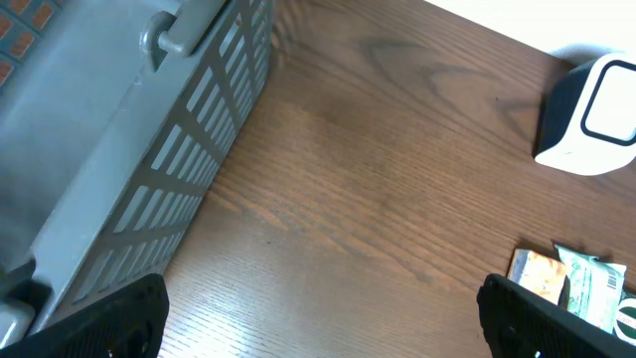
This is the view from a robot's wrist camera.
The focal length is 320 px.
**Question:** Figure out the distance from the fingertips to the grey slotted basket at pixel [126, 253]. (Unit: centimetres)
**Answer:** roughly 14.7 centimeters

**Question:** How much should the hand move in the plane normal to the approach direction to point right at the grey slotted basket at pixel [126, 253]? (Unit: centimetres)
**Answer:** 11.4 centimeters left and 5.0 centimeters down

